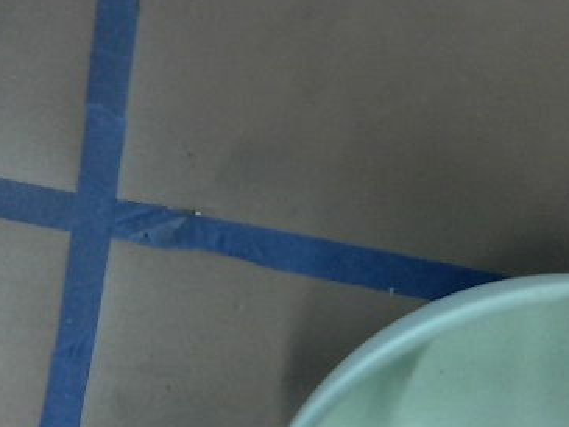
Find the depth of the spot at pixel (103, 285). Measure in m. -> 0.185 m
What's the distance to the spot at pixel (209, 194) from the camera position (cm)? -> 18.0 cm
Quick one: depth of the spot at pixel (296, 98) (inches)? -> 6.9 in
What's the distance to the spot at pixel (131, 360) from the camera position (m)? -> 0.188 m
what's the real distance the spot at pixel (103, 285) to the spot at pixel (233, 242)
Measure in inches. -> 1.4 in
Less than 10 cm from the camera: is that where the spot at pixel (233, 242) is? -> no
